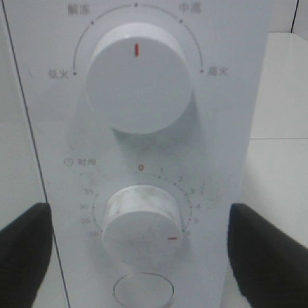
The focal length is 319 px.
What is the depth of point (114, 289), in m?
0.200
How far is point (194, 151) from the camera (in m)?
0.150
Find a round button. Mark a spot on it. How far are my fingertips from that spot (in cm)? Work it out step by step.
Where the fingertips would meet: pixel (142, 224), depth ≈ 12.0 cm
Round button: pixel (143, 291), depth ≈ 20.0 cm
Forward = object depth − fingertip depth = 20.0 − 12.0 = 8.0 cm
Right of the fingertips ≈ 0.1 cm
Down from the fingertips ≈ 6.2 cm
Total distance = √(forward² + right² + down²) = √(8.0² + 0.1² + 6.2²) = 10.1 cm
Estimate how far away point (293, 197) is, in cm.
34.3
